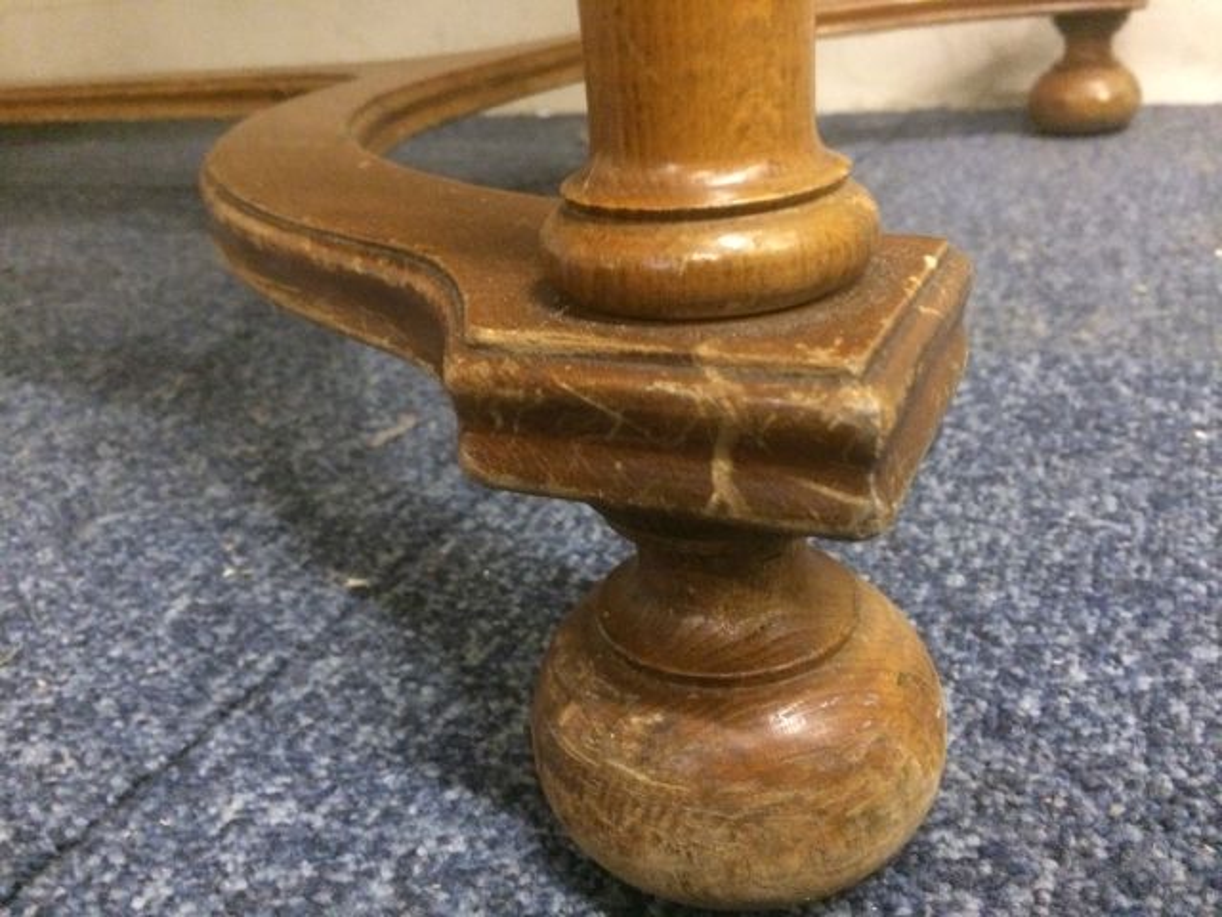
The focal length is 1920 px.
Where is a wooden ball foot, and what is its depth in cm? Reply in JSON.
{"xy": [736, 721], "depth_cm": 34.6}
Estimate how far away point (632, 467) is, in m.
0.324
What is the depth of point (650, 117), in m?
0.324
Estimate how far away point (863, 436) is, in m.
0.302
